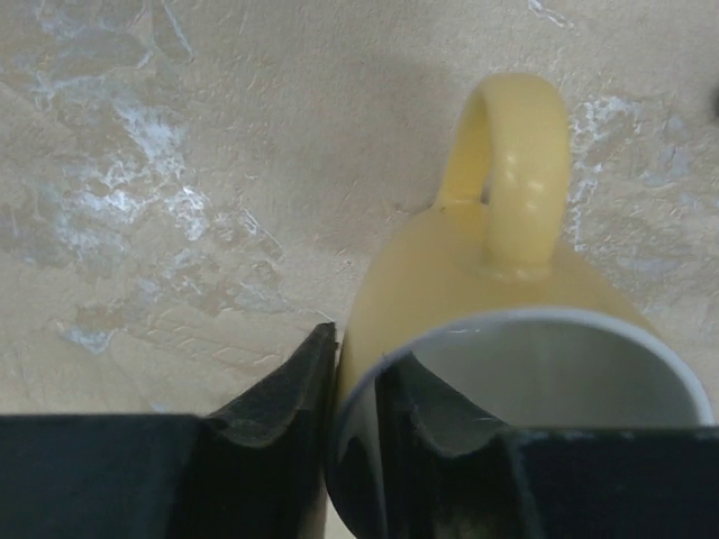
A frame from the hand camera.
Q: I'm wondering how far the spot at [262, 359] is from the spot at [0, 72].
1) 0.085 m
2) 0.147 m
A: 2)
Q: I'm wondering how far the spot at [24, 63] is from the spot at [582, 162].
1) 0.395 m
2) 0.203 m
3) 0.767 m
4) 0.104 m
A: 2)
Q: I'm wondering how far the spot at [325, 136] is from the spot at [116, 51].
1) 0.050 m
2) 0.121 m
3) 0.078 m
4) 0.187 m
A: 3)
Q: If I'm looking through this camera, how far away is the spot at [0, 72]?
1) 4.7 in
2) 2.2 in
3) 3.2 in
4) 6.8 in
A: 4)
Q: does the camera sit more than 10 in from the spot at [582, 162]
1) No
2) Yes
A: 1)
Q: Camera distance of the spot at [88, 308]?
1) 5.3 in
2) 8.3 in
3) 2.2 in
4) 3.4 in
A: 2)
